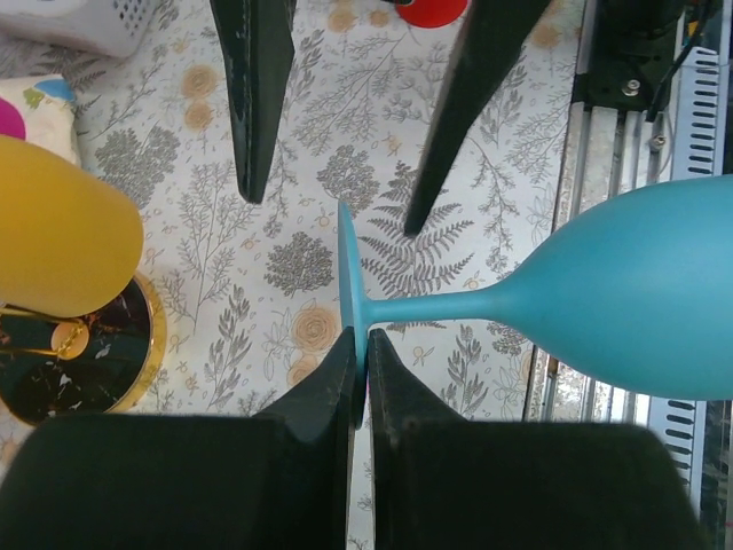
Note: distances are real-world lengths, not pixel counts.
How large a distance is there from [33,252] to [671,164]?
46.3 cm

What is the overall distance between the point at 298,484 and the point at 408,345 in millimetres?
328

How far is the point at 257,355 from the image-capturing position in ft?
1.256

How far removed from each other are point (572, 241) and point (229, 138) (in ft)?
1.239

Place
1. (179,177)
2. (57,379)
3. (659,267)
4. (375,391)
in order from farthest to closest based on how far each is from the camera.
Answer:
(179,177) > (57,379) > (659,267) > (375,391)

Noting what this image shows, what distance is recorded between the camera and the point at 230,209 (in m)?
0.418

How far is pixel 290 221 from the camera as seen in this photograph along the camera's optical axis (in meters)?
0.409

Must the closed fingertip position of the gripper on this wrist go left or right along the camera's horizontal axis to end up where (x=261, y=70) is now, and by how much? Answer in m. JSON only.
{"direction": "left", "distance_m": 0.024}

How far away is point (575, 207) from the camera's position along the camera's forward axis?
1.257 feet

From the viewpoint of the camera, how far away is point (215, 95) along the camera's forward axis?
0.450 metres

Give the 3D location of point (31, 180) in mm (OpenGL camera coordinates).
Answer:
(-149, 44, -194)

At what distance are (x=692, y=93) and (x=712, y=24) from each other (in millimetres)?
77

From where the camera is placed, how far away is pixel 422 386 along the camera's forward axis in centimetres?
9.5

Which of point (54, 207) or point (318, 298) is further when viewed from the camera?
point (318, 298)

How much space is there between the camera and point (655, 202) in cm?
14.0

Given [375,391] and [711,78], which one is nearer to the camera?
[375,391]

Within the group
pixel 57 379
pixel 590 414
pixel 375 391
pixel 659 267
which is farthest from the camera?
pixel 57 379

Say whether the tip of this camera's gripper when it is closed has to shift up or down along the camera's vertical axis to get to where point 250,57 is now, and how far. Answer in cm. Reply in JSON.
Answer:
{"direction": "up", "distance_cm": 7.4}

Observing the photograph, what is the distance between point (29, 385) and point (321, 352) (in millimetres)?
253

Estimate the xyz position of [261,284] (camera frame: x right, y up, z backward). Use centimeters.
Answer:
(-9.6, -0.3, -39.8)

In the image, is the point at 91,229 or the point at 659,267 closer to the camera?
the point at 659,267

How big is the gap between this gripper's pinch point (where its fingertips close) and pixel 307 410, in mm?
70

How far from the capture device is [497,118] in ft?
1.347

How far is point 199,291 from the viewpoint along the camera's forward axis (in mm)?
402

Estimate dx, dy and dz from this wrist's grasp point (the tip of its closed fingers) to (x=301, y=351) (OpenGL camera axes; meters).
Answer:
(-0.054, -0.041, -0.230)

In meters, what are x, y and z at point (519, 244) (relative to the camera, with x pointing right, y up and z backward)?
(0.129, 0.031, -0.381)

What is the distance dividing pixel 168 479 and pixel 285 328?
360mm
